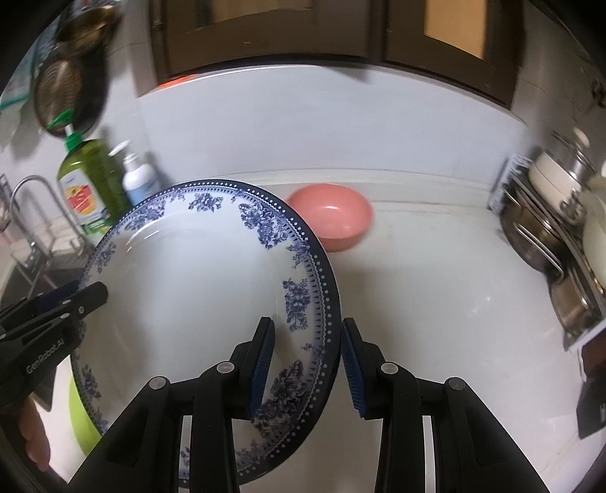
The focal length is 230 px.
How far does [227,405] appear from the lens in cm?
6.1

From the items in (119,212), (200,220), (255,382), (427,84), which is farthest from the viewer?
(119,212)

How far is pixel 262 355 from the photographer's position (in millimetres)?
85

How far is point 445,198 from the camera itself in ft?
1.339

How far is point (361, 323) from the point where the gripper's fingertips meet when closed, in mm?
153

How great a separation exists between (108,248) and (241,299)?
130mm

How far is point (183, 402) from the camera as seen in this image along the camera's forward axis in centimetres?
6.0

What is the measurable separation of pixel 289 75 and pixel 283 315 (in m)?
0.312

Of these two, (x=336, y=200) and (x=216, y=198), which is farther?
(x=336, y=200)

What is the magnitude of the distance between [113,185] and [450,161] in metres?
0.591

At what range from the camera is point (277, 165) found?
1.195 ft

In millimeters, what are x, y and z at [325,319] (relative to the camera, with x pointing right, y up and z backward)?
(10, -29, -111)

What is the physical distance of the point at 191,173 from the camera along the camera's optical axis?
0.356 metres

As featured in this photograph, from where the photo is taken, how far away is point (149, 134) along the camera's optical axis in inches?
11.01

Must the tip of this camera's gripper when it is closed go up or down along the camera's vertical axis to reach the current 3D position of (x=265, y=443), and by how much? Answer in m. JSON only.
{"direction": "down", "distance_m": 0.049}

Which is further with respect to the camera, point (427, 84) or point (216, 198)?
point (427, 84)

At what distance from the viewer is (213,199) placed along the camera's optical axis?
0.154m

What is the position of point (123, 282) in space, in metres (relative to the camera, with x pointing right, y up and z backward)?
(-0.136, -0.017, -0.134)

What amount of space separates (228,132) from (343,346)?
0.344m

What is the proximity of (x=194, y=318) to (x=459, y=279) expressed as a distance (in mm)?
349

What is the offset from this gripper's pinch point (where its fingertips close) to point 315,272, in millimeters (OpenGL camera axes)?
(4, 30, 5)

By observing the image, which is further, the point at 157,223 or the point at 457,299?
the point at 457,299

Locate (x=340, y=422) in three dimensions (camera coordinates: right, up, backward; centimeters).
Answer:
(3.4, -16.1, -19.0)

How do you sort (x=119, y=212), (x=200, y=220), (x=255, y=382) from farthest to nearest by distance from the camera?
1. (x=119, y=212)
2. (x=200, y=220)
3. (x=255, y=382)

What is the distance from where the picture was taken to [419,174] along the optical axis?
38.4 centimetres

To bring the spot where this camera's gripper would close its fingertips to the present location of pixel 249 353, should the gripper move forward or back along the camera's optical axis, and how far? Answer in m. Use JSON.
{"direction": "back", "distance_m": 0.046}

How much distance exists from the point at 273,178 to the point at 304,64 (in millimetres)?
199
